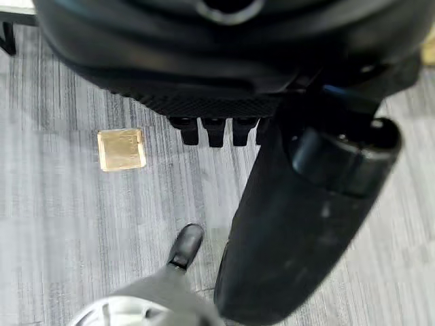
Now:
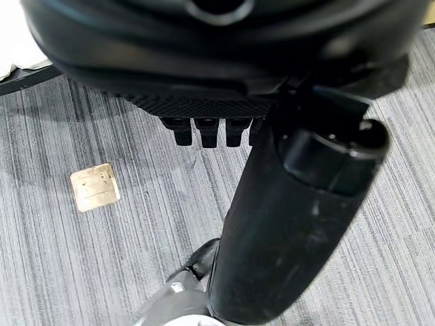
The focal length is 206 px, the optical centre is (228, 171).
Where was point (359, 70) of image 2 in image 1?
on the gripper
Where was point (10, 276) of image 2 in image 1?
[19, 223]
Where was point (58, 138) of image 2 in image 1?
[90, 93]
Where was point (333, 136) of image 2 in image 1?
on the gripper
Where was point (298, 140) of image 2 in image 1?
on the gripper
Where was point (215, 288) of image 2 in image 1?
on the gripper
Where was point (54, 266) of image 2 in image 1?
[68, 220]
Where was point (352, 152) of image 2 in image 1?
on the gripper
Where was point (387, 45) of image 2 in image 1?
on the gripper
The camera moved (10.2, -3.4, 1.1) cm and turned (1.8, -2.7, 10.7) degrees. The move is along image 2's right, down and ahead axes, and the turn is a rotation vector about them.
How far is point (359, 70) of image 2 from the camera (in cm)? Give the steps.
In image 1: it moves with the camera, so can't triangulate
Depth ≈ 5.0 cm
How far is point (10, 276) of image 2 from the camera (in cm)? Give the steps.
In image 1: (19, 223)
Lens distortion: too large to triangulate
Depth ≈ 54.1 cm
